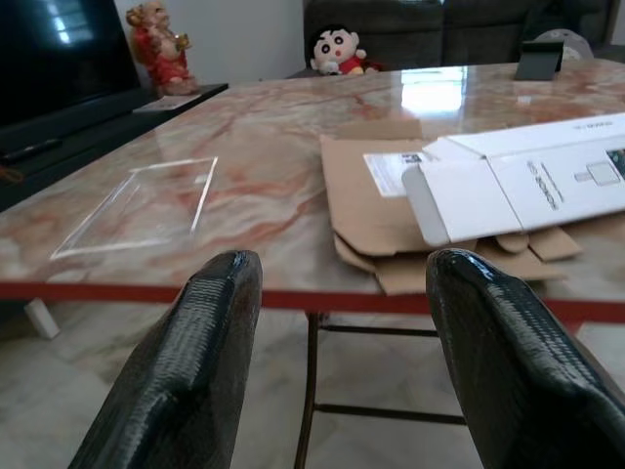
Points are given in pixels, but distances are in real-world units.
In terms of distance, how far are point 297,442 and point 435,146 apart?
79.4 centimetres

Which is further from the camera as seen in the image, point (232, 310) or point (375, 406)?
point (375, 406)

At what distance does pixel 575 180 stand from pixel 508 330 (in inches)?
10.54

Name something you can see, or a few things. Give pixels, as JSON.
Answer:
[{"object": "clear tray", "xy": [138, 205]}]

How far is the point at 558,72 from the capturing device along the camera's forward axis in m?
0.754

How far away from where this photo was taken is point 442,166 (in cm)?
25.8

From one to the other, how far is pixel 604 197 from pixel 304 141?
34.5cm

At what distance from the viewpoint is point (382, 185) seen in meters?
0.331

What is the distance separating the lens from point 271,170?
1.443 feet

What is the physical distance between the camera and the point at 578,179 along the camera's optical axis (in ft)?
0.911

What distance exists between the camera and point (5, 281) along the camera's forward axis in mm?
300

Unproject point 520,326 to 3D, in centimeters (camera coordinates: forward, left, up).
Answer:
(6.3, -3.3, -1.5)

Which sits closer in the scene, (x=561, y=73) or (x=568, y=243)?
(x=568, y=243)

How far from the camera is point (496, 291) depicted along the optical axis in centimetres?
7.1

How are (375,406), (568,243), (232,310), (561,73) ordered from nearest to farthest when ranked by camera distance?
(232,310), (568,243), (561,73), (375,406)

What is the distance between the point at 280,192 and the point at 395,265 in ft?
0.561

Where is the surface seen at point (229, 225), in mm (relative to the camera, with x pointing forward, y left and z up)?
(335, 72, 7)

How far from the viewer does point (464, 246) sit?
0.243m
